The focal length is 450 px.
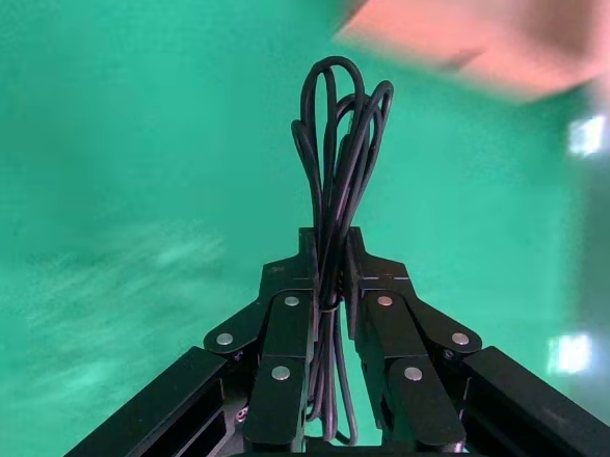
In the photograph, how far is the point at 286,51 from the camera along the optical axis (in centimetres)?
29.7

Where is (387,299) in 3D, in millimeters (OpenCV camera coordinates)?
(21, 18, 115)

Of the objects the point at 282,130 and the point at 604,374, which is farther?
the point at 604,374

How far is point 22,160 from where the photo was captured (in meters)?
0.25

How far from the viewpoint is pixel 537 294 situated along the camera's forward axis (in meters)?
0.36

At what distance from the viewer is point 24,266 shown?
0.829 ft

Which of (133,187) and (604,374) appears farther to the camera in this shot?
(604,374)

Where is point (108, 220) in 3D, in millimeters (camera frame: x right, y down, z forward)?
(-115, -4, 266)

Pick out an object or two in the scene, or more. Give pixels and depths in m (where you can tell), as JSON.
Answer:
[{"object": "thin looped cord", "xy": [339, 153]}, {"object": "box", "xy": [496, 38], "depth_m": 0.344}]

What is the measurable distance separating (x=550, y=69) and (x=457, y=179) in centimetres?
12.4

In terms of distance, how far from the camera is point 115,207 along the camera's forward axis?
267mm

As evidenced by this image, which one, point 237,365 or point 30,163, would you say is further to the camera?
point 30,163

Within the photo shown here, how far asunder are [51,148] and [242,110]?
0.11 meters

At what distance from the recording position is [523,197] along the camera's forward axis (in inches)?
14.01

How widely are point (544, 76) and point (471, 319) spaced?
7.89 inches

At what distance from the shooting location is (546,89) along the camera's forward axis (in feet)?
1.19

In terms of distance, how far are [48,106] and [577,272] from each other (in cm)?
40.3

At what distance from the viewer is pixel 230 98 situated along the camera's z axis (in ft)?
0.94
